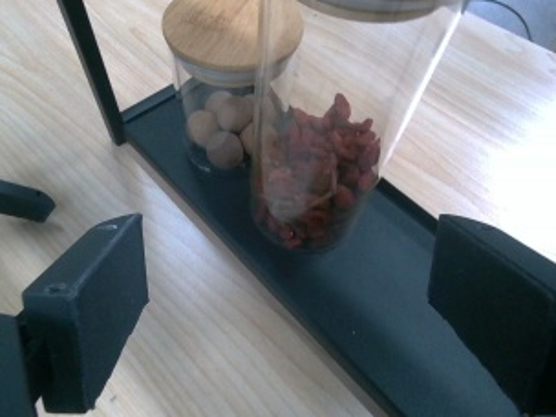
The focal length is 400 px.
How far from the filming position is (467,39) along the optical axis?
0.370m

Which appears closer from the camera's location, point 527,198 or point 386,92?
point 386,92

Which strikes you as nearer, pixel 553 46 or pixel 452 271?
pixel 452 271

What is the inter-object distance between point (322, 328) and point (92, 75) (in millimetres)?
190

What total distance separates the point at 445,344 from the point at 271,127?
14.2 cm

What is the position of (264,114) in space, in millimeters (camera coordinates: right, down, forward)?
(-6, -38, 159)

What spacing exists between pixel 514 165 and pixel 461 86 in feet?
0.273

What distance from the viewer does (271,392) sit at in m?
0.203

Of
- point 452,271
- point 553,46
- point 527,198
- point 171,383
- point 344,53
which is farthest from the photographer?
point 553,46

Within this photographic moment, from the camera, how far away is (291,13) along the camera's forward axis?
11.5cm

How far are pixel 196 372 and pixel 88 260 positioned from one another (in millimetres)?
155

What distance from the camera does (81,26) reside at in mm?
198

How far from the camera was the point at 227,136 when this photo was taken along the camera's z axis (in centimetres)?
21.9

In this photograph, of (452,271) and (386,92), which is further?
(386,92)

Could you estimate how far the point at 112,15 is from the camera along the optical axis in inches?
14.05

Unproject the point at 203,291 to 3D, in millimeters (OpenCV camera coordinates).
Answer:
(-43, 48, 227)

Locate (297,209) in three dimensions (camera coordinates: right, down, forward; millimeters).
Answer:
(9, 0, 192)

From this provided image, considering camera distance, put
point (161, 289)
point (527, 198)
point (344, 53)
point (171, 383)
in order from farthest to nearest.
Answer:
point (527, 198) → point (161, 289) → point (171, 383) → point (344, 53)

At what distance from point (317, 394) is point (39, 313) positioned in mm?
173

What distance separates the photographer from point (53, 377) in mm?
64

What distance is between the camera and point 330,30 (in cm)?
11.3

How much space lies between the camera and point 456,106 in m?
0.322
